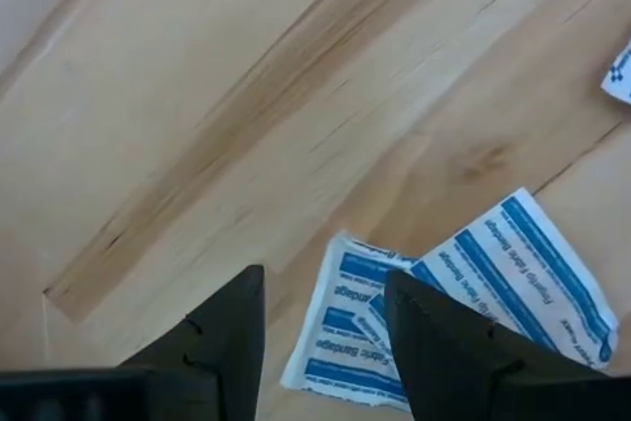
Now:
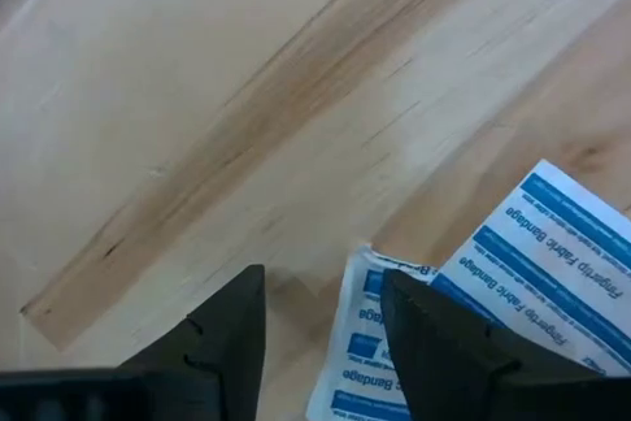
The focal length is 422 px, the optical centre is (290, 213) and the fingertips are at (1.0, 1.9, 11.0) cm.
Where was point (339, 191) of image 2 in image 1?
[294, 188]
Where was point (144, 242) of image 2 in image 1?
[141, 233]
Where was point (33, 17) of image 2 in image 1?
[51, 60]
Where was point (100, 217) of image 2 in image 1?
[104, 215]
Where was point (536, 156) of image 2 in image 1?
[449, 158]
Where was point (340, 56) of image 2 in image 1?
[290, 82]
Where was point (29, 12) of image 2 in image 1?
[49, 52]
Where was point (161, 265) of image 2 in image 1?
[155, 252]
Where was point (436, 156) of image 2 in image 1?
[370, 160]
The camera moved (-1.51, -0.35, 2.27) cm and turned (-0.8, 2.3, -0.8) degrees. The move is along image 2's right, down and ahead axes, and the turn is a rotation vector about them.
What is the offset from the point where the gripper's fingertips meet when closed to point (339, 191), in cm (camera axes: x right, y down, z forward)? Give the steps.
Same point in image 1: (294, 188)
Lens distortion: small
With the camera's turn undone = (294, 188) rotated by (0.8, -2.3, 0.8) degrees = (277, 182)
Shift in x = 277 - 339 = -62 px
Pixels from centre = 277 - 290 = -13 px
Depth = (focal length * move right - pixels from centre * move ahead) / shift = (422 * (-1.51) - (-13) * 2.27) / (-62) = (-637.22 - (-29.51)) / (-62) = -607.71 / (-62) = 9.8 cm
Right of the camera = (x - centre x) * depth / focal length = (339 - 290) * 9.8 / 422 = 1.1 cm
Down from the camera = (y - centre y) * depth / focal length = (191 - 213) * 9.8 / 422 = -0.5 cm
Offset = (right, down, depth) - fingertips = (1.1, -0.5, 9.8) - (1.0, 1.9, 11.0) = (0.1, -2.4, -1.2) cm
Is that point where the fingertips would close? no
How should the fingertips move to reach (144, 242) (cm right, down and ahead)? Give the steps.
Same point in image 1: (141, 233)
Lens distortion: small
With the camera's turn undone = (141, 233) rotated by (0.8, -2.3, 0.8) degrees = (122, 225)
Shift in x = 122 - 144 = -22 px
Pixels from centre = 122 - 290 = -168 px
Depth = (focal length * move right - pixels from centre * move ahead) / shift = (422 * (-1.51) - (-168) * 2.27) / (-22) = (-637.22 - (-381.36)) / (-22) = -255.86 / (-22) = 11.6 cm
Right of the camera = (x - centre x) * depth / focal length = (144 - 290) * 11.6 / 422 = -4.0 cm
Down from the camera = (y - centre y) * depth / focal length = (242 - 213) * 11.6 / 422 = 0.8 cm
Offset = (right, down, depth) - fingertips = (-4.0, 0.8, 11.6) - (1.0, 1.9, 11.0) = (-5.0, -1.1, 0.6) cm
Is that point where the fingertips would close? no
